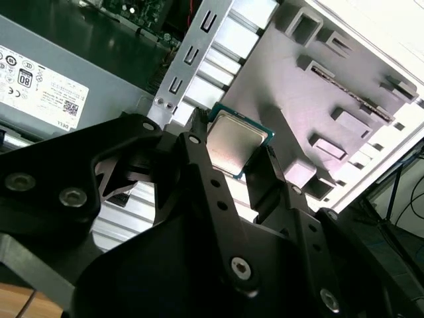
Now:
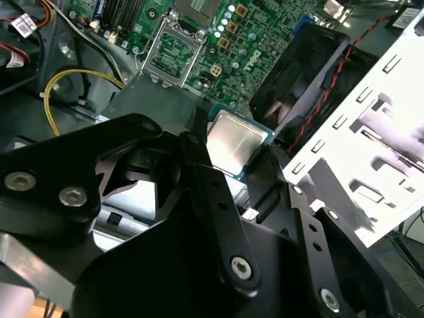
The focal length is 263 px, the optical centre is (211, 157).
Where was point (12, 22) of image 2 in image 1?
out of view
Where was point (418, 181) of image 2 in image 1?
[384, 136]
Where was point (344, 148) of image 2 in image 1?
[298, 94]
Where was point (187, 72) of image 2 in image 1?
out of view
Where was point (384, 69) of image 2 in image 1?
out of view
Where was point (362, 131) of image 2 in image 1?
[313, 67]
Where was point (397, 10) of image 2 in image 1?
out of view
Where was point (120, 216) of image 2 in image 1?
[3, 131]
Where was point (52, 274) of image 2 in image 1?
on the gripper
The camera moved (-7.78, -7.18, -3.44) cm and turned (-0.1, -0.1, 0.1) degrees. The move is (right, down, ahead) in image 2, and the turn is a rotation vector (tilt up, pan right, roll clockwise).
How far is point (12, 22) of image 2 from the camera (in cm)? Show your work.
Same point in image 1: out of view, so can't triangulate
Depth ≈ 21.1 cm
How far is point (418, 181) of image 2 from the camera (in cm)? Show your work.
Same point in image 1: (384, 136)
Lens distortion: small
With the camera's turn undone = (384, 136) rotated by (0.1, 0.1, -0.1) degrees = (385, 135)
Parallax in y = 135 - 181 = -46 px
Pixels from centre = 135 - 157 = -22 px
Depth = (focal length × move down - pixels from centre × move ahead) / parallax = (263 × (-7.18) - (-22) × (-3.44)) / (-46) = (-1888.34 - 75.68) / (-46) = -1964.02 / (-46) = 42.7 cm
